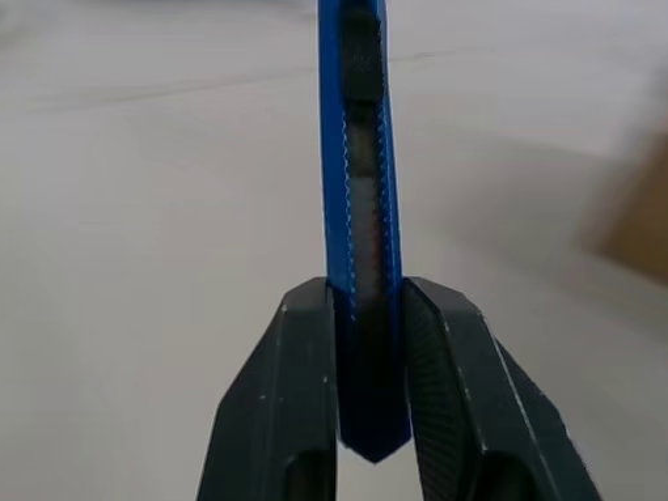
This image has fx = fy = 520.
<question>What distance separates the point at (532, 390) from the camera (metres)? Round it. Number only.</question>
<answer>0.07</answer>
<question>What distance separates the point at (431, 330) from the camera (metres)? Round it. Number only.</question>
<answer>0.07</answer>
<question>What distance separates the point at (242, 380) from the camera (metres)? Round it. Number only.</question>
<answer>0.07</answer>
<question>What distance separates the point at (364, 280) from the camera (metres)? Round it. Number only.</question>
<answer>0.09</answer>
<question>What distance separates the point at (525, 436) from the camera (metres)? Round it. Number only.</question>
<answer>0.06</answer>
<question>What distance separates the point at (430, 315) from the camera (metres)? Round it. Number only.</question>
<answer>0.08</answer>
